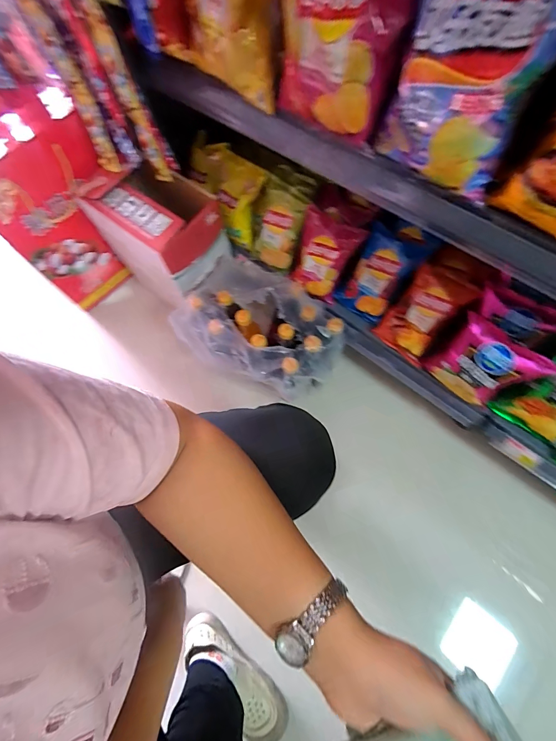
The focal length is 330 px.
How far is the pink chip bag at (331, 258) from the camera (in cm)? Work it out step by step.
Endpoints: (339, 220), (306, 292)
Physical size: about 17.7 cm
Apparent size = sqrt((339 - 306)^2 + (292 - 220)^2) = 79 px
Depth = focal length * physical size / apparent size = 330 * 17.7 / 79 = 73.9 cm
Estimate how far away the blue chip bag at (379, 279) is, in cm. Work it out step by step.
Endpoints: (411, 240), (365, 319)
Physical size: about 20.9 cm
Apparent size = sqrt((411 - 365)^2 + (319 - 240)^2) = 91 px
Depth = focal length * physical size / apparent size = 330 * 20.9 / 91 = 75.8 cm
